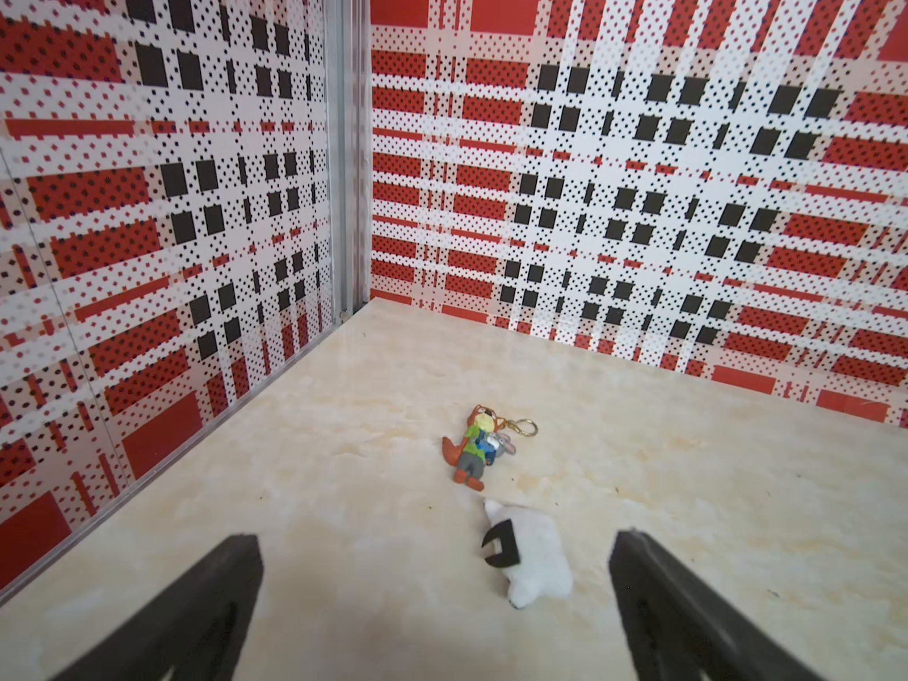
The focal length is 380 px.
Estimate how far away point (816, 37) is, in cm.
33.7
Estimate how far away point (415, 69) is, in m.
0.437
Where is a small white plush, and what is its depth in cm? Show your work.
Location: (532, 561)
Endpoints: (486, 561), (559, 537)
Span in the image = sqrt((559 - 486)^2 + (561 - 537)^2) = 77 px
Physical span ≈ 4.6 cm
Distance from the camera = focal length * physical span / span in the image = 380 * 4.6 / 77 = 22.7 cm
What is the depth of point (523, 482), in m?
0.293
